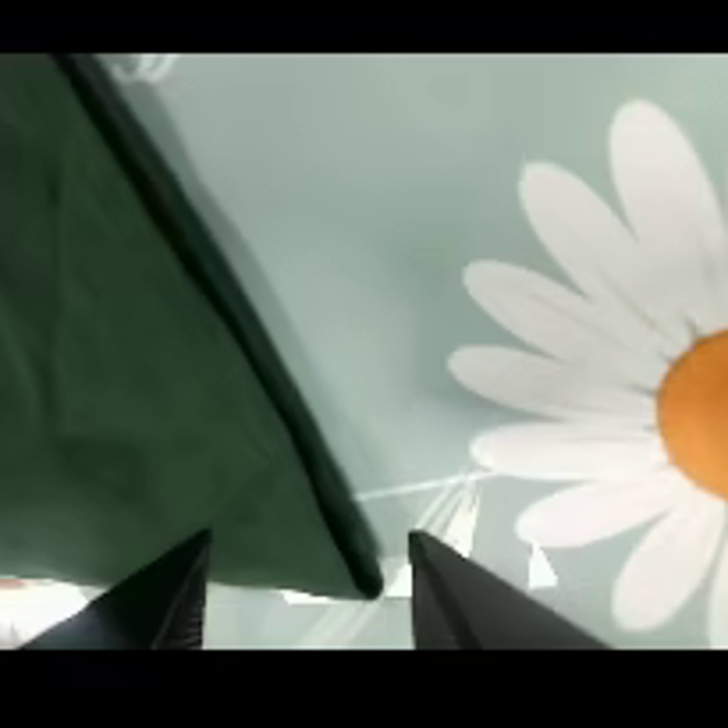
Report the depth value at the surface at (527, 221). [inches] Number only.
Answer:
6.7
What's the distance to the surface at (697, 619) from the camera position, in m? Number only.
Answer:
0.194
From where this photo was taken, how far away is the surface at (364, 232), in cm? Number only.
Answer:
18.8
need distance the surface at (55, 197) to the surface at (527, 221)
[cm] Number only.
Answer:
13.5
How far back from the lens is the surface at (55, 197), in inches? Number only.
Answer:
9.0
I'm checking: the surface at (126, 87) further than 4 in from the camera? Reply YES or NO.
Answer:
YES
